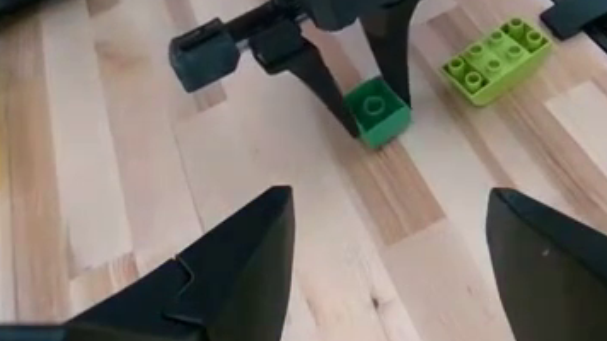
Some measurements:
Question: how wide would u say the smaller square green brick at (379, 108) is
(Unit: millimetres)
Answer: 38 mm

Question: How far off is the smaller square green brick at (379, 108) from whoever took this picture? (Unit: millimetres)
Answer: 342 mm

